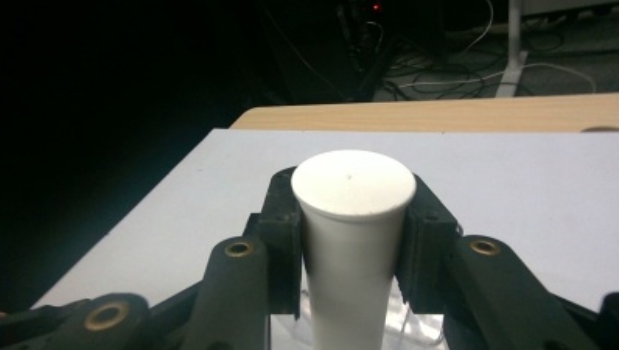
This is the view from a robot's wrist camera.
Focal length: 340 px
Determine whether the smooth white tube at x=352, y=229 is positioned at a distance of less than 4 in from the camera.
yes
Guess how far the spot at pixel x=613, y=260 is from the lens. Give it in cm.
Close to 22.4 cm.
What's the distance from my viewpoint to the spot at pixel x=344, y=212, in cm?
That's 7.4 cm.
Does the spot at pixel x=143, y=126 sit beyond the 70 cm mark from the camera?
yes
